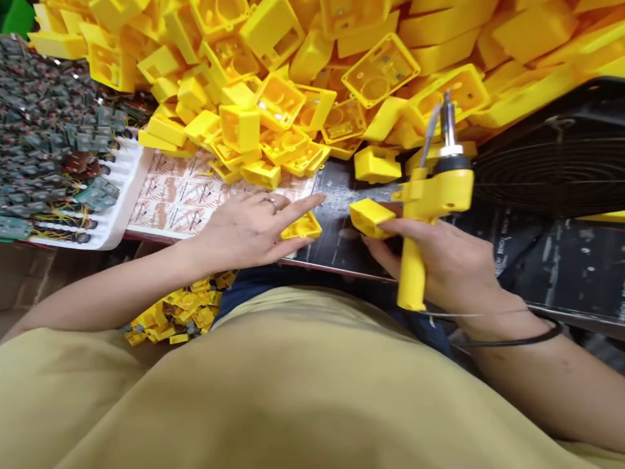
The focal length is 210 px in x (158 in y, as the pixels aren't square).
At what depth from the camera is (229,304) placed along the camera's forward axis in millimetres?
387

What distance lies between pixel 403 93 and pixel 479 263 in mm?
222

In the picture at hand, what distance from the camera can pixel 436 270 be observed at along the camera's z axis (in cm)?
19.2

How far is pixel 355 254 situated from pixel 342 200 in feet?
0.290

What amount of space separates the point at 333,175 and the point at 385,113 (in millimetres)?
90

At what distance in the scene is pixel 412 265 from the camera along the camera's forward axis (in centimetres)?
20.0

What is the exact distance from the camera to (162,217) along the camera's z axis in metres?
0.251

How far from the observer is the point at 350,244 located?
0.887 ft

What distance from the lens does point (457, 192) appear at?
17.2 centimetres

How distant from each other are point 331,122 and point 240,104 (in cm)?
10.4

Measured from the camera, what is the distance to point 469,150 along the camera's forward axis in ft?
0.828

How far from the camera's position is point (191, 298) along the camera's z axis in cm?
41.8

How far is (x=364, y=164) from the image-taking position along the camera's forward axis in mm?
253

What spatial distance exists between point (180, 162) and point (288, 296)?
319mm

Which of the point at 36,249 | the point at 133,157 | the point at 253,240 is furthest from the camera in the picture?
the point at 36,249

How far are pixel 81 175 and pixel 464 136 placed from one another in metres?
0.452

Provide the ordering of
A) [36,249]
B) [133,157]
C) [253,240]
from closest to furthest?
[253,240] → [133,157] → [36,249]

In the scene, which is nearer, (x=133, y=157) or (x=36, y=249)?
(x=133, y=157)

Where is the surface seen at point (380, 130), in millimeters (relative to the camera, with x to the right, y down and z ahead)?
(63, -135, 229)

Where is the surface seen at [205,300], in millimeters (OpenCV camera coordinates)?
(-249, 209, 445)

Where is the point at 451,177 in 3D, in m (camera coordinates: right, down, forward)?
(0.090, -0.052, 0.173)
